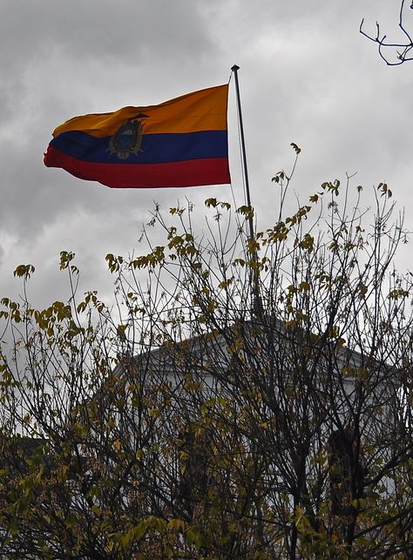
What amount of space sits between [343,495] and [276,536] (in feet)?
2.78

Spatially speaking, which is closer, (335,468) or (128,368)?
(335,468)

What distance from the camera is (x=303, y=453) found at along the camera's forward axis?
9523mm

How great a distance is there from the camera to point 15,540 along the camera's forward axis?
12305mm

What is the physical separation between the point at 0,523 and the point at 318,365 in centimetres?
433

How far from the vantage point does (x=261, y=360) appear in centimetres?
1038

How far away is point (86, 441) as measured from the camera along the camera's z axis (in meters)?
10.8

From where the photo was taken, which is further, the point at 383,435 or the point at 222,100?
the point at 222,100

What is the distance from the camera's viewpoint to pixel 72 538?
10781mm

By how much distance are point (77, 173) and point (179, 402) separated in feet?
15.4

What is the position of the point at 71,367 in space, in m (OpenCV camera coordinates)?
(-1.80, 1.17, 12.13)

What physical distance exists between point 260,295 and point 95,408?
2593mm

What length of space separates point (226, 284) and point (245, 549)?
3.09m

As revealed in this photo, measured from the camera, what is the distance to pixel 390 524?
9.84m

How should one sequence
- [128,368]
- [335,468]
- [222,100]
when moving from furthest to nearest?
1. [222,100]
2. [128,368]
3. [335,468]

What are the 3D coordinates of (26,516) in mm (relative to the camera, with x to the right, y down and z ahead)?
(-2007, 2634, 10188)

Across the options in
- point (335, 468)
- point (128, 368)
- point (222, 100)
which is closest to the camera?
point (335, 468)

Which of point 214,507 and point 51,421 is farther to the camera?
point 51,421

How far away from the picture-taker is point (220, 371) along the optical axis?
36.3 ft

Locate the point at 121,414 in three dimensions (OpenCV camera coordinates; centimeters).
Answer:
(-107, 170, 1148)

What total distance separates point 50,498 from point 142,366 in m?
2.29

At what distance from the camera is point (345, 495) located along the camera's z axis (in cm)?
956

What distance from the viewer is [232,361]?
10289 millimetres
